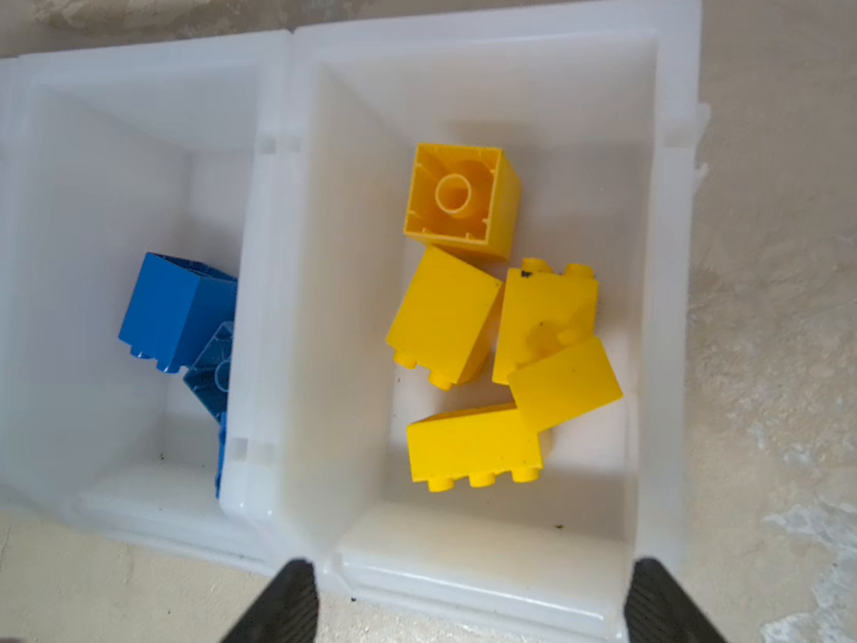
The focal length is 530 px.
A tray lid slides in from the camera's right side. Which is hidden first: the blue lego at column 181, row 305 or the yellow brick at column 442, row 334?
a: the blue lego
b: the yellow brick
b: the yellow brick

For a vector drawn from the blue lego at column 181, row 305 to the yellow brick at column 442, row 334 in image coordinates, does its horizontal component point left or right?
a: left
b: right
b: right

